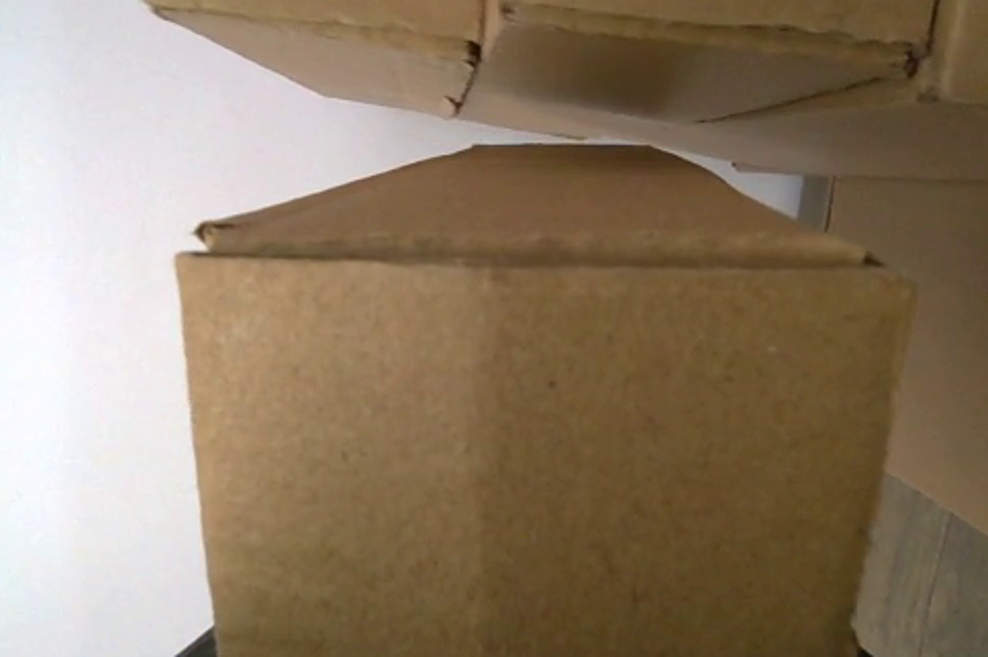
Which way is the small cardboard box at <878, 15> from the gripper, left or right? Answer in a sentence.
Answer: It's right for the small cardboard box at <878, 15>.
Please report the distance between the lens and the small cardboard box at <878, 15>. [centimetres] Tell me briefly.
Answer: Maybe 10.9 cm.
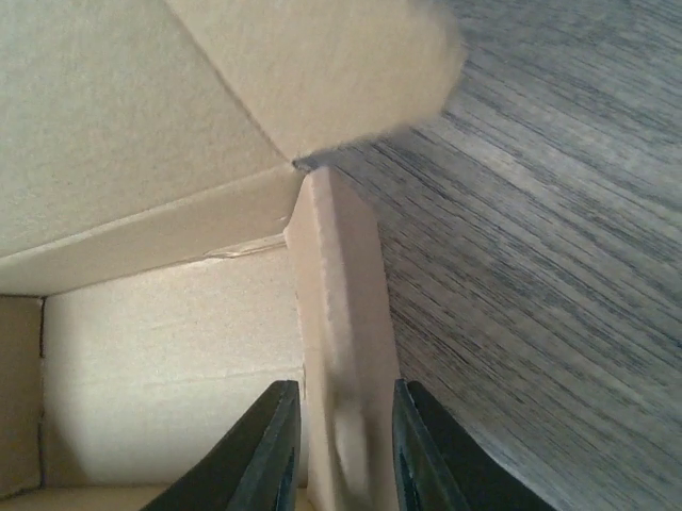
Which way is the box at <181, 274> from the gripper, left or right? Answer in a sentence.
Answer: It's left for the box at <181, 274>.
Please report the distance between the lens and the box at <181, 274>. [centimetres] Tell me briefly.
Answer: Maybe 17.5 cm.
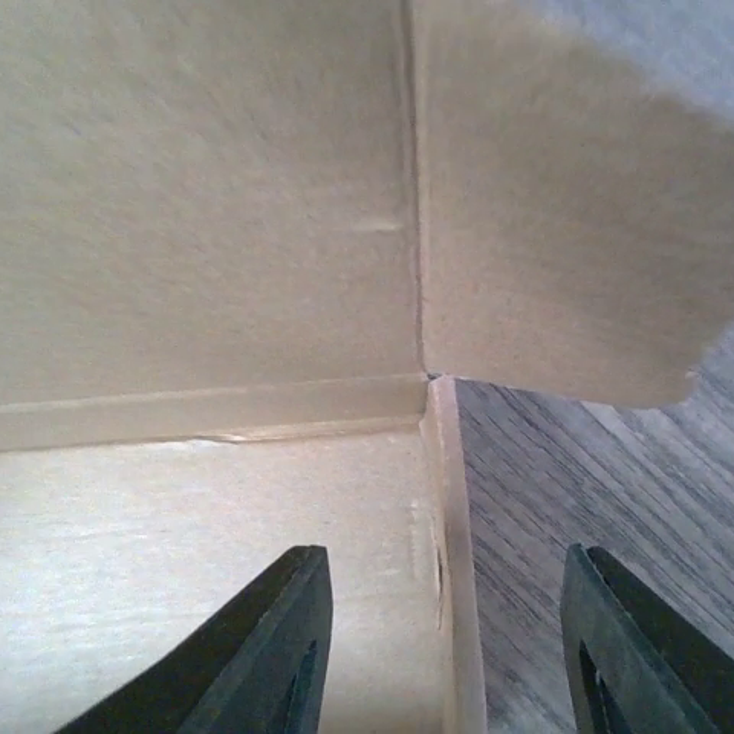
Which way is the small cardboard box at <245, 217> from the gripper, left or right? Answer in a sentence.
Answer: It's left for the small cardboard box.
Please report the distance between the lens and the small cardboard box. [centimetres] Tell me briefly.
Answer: Maybe 7.6 cm.
